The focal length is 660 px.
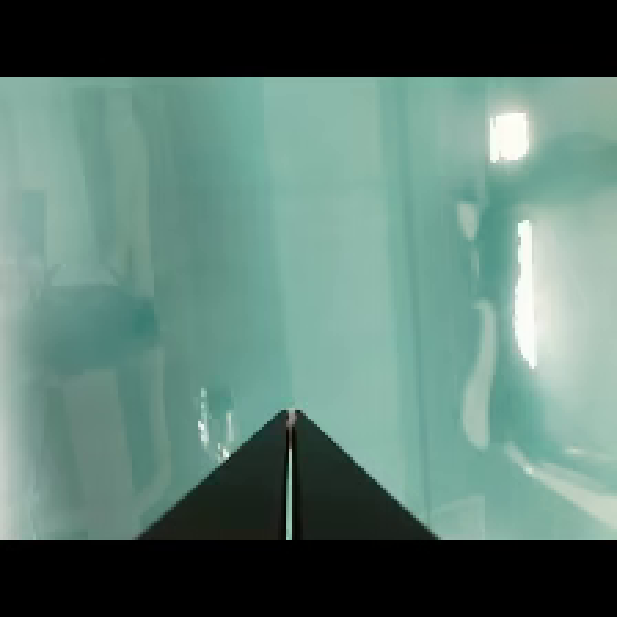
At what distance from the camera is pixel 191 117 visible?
28.4cm

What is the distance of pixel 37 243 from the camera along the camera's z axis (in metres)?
0.269

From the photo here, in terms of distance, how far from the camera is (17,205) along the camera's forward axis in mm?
263

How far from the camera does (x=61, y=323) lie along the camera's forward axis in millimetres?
275

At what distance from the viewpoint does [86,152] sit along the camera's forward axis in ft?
0.891

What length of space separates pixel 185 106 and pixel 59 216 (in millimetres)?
71

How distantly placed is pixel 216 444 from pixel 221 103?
0.154m

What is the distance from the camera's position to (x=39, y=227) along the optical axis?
26.7 centimetres

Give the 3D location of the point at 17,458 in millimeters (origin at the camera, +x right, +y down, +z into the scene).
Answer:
(-113, 58, 277)

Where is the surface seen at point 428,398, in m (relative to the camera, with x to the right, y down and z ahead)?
(0.074, 0.041, 0.348)

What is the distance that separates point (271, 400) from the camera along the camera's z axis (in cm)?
31.2

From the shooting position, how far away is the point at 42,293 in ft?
0.888

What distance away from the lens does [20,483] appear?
27.9 centimetres

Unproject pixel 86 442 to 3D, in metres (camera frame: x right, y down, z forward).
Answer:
(-0.087, 0.053, 0.286)
